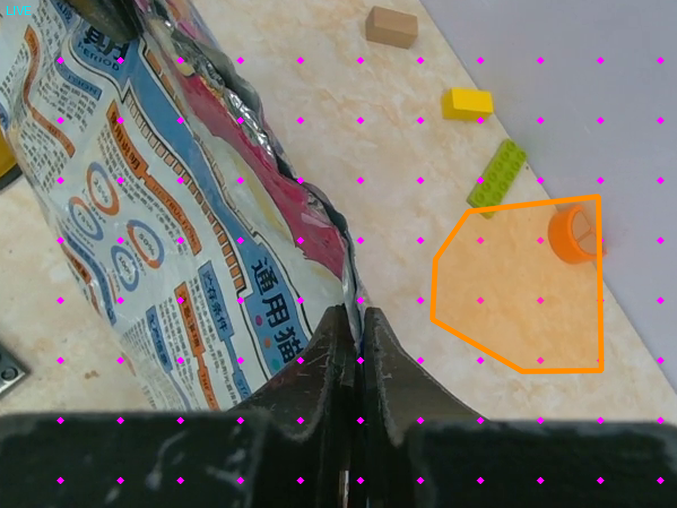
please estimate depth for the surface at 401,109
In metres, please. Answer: 0.515 m
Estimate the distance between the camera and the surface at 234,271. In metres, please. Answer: 0.179 m
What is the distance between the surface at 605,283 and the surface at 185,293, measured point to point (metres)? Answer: 0.513 m
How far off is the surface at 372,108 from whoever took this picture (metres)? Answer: 0.504 m
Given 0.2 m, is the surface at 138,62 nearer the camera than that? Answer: yep
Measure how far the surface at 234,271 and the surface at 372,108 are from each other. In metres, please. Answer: 0.369 m
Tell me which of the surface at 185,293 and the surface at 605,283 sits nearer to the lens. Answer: the surface at 185,293
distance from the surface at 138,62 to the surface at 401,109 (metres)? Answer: 0.379 m
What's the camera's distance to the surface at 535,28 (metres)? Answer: 0.463 m
